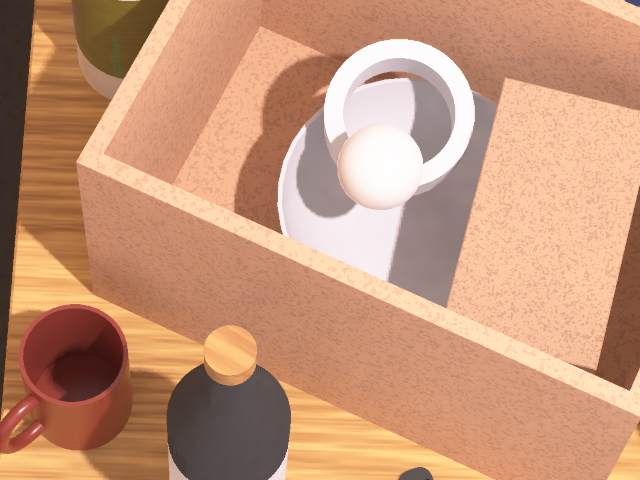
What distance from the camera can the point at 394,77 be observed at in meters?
1.643

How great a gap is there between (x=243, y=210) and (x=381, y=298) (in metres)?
0.279

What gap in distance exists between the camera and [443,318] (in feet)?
4.416

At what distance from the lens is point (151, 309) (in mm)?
1550

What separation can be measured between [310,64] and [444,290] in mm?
215

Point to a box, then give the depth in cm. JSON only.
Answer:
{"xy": [550, 221], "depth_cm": 143.0}

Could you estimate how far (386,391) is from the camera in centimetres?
148.2

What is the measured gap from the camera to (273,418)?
132.7cm

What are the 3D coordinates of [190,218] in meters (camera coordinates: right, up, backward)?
(-0.080, 0.013, -1.373)

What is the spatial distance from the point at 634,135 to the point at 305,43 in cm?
31.2

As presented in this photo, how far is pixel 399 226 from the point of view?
1576mm

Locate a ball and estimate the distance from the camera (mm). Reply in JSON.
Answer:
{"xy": [380, 167], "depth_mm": 1431}

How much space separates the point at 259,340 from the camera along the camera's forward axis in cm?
150.7

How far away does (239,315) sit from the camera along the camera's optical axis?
1482mm

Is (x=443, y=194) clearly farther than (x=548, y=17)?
Yes

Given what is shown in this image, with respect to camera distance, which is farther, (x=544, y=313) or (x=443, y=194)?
(x=443, y=194)

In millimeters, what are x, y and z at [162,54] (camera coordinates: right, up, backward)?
(-101, 118, -1415)

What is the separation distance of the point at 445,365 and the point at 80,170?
0.851ft

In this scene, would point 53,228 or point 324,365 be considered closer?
point 324,365
